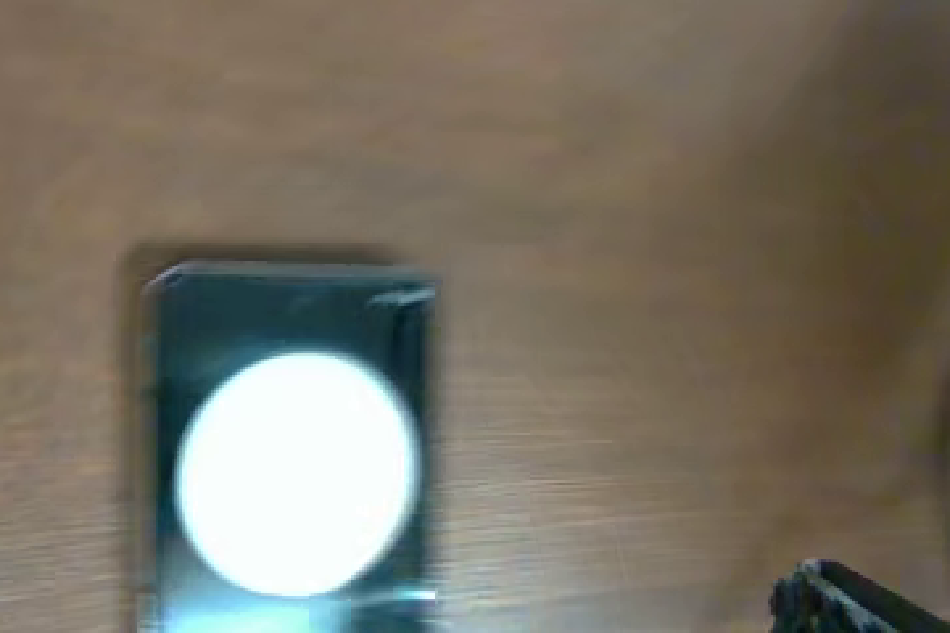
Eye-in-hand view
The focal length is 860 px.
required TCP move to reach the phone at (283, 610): 2 centimetres left, 8 centimetres down, 7 centimetres forward.
